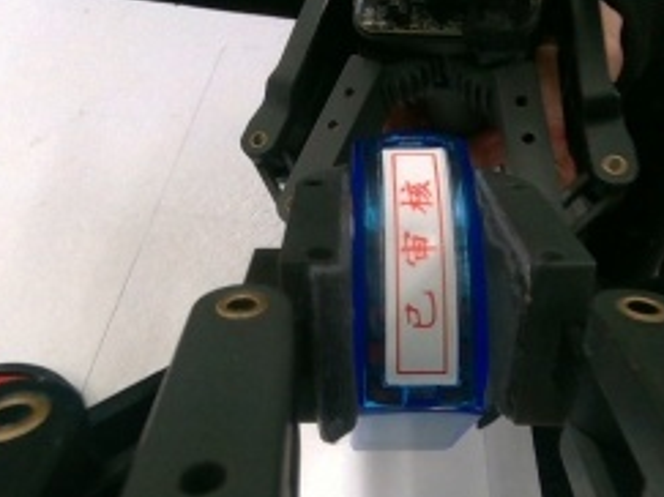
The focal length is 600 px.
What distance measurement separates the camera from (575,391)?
83 mm

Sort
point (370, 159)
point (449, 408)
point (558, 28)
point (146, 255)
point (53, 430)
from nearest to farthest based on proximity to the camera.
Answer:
point (53, 430) < point (449, 408) < point (370, 159) < point (558, 28) < point (146, 255)

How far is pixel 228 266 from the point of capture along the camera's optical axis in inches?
12.39

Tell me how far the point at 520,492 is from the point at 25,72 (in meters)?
0.404

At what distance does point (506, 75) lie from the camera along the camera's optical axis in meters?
0.152

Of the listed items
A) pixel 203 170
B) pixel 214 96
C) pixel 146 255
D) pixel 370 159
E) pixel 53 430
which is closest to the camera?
pixel 53 430

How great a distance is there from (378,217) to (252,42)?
1.298ft

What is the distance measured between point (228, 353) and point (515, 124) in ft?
0.343

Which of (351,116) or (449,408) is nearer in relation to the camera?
(449,408)

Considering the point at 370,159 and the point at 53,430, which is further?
the point at 370,159

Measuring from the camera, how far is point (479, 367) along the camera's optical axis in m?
0.105

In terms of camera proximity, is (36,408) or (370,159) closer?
(36,408)

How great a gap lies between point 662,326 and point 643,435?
18mm

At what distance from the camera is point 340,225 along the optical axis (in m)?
0.099

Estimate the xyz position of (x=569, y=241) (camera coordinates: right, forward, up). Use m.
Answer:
(0.036, 0.089, 0.001)

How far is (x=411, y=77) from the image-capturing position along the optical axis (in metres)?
0.163

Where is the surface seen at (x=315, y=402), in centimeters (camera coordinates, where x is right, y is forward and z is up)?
(-0.2, 9.5, -2.5)

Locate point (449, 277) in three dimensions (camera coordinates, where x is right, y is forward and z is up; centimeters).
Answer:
(2.2, 10.8, -0.5)

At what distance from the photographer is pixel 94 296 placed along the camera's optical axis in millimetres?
295

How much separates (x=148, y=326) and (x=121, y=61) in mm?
238

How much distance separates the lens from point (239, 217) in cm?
34.1

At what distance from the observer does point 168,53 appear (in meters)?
0.452

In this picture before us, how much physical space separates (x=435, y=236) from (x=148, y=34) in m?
0.423
